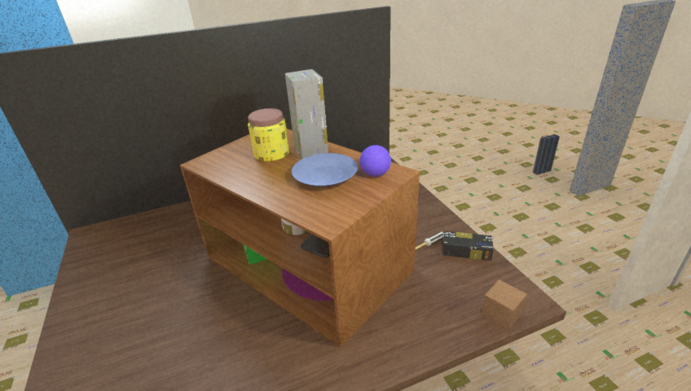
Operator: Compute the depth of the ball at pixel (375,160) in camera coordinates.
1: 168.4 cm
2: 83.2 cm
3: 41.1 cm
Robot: 2: 83.2 cm
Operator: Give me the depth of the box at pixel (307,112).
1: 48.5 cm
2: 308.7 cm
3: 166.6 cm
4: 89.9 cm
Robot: 4: 89.9 cm
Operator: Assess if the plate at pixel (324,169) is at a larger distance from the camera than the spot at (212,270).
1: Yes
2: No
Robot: 2: No
